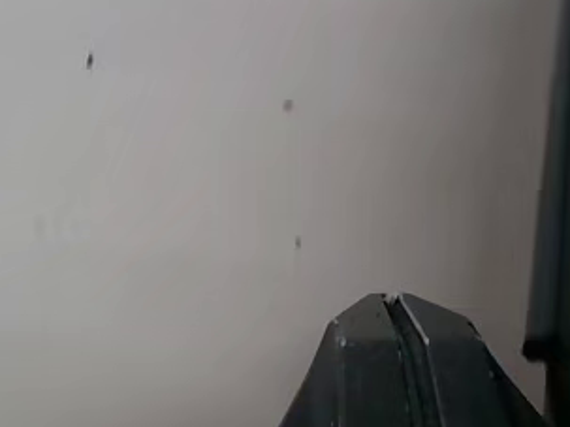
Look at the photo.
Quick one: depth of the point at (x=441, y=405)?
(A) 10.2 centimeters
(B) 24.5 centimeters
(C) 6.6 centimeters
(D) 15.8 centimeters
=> C
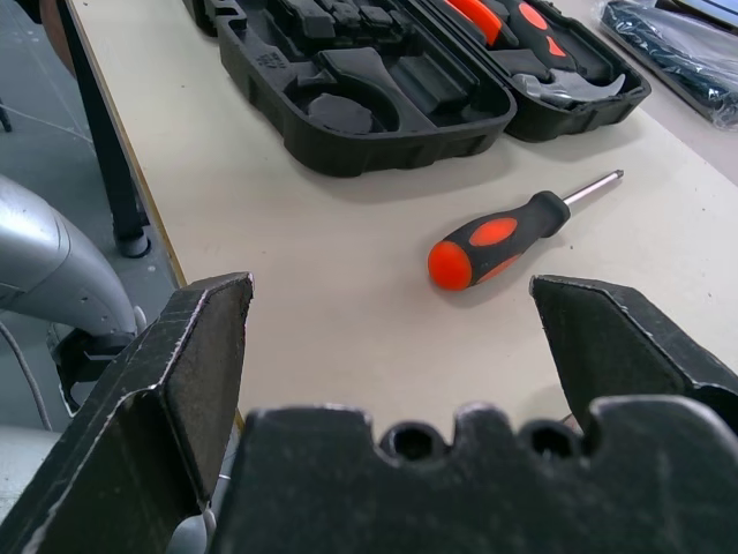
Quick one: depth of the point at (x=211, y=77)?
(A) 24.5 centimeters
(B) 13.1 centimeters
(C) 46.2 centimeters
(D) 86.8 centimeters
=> A
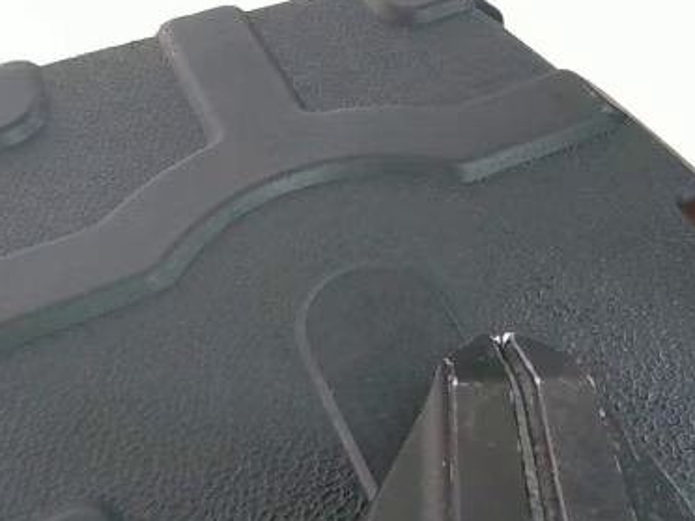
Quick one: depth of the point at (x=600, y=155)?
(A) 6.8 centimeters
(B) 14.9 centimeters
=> B
